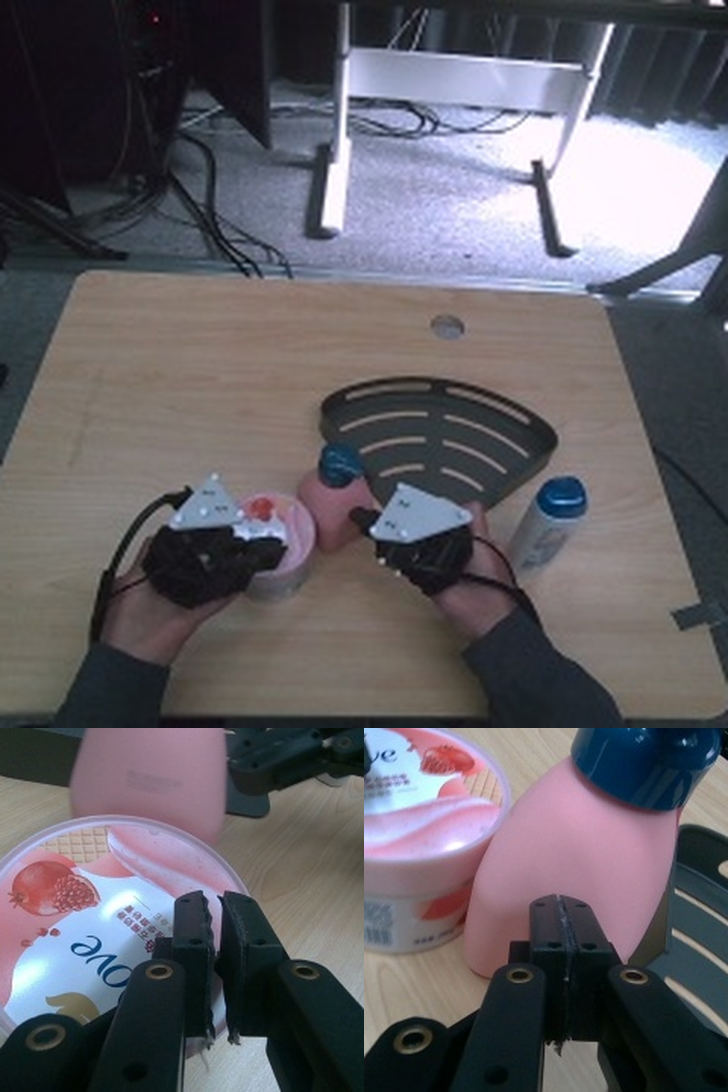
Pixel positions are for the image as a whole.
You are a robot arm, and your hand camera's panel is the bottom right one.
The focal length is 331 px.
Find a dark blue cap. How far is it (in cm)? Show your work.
Location: (642, 757)
Edges: (578, 769), (707, 769)
Size in pixels = 707 - 578 = 129 px
True size: about 3.2 cm
Depth = focal length * true size / size in pixels = 331 * 3.2 / 129 = 8.2 cm
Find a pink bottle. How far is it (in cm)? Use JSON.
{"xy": [574, 857], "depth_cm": 9.6}
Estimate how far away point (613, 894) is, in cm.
10.0
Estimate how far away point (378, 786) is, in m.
0.130
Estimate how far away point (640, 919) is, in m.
0.113
